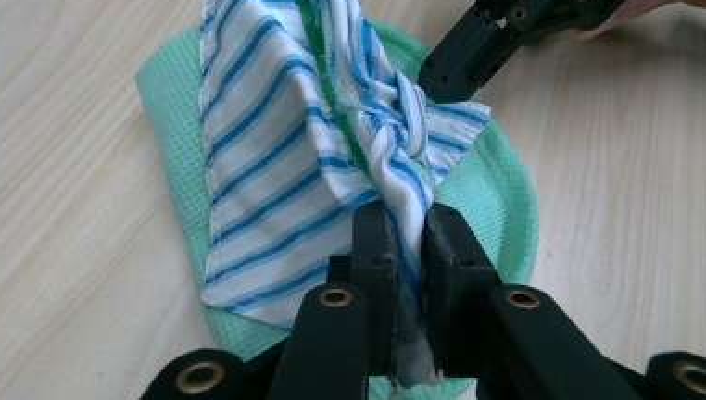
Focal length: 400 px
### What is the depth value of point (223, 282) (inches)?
I'd say 5.5 in.

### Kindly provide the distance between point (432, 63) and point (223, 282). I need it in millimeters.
My estimate is 125 mm.

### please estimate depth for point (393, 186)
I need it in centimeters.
It's roughly 9.7 cm from the lens.

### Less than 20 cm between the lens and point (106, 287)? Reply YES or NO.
YES

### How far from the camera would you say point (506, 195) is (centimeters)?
Roughly 18.4 cm.

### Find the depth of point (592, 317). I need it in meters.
It's 0.161 m away.

